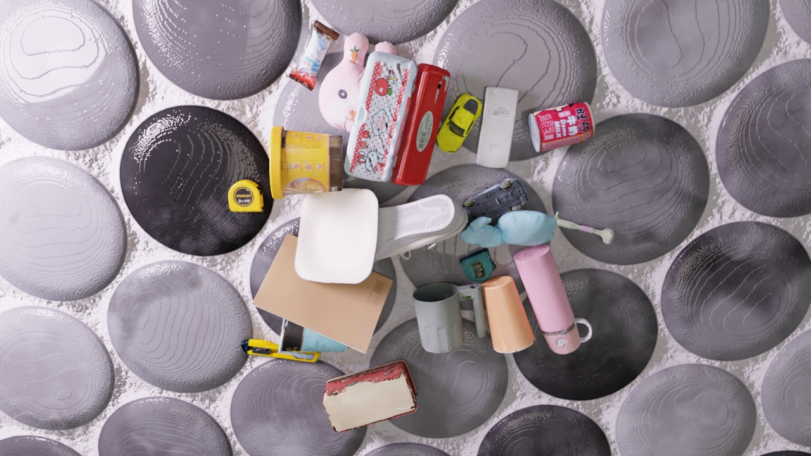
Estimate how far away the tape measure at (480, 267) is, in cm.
104.9
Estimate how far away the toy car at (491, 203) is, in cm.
101.3
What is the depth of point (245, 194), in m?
1.002
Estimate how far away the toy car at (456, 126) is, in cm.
97.9
